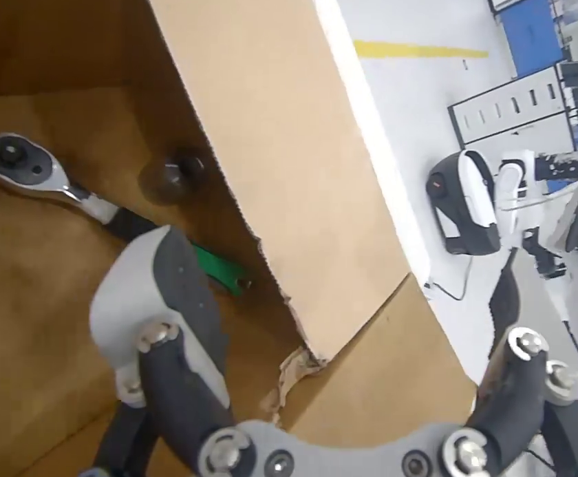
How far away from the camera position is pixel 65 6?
17.5 centimetres

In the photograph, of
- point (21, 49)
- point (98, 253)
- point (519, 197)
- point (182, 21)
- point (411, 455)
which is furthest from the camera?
point (519, 197)

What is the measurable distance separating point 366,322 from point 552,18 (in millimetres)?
7498

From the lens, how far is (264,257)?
0.568 ft

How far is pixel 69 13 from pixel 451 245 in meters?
2.333

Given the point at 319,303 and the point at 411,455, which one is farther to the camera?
the point at 319,303

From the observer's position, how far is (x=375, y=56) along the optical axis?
81.05 inches

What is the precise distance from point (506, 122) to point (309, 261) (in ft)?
10.059

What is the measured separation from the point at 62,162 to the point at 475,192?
2.179 meters

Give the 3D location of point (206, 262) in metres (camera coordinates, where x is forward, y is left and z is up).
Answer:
(0.284, 0.066, -0.020)

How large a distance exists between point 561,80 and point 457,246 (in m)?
1.578

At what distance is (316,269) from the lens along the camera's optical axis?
0.632 feet

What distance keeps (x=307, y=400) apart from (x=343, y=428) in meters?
0.029

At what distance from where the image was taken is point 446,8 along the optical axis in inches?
130.40

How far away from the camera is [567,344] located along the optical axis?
0.073 meters

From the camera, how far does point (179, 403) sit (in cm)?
7.6

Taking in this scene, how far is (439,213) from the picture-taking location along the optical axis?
2135 mm

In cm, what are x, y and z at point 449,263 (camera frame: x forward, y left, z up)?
(220.5, -114.5, -18.5)

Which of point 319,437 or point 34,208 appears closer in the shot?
point 319,437

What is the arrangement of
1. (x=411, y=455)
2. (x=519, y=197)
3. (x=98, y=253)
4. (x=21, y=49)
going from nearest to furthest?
(x=411, y=455)
(x=21, y=49)
(x=98, y=253)
(x=519, y=197)

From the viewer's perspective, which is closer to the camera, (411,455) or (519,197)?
(411,455)

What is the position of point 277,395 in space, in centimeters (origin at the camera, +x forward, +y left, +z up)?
(17.2, 0.6, -8.1)

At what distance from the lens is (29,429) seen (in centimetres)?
21.4
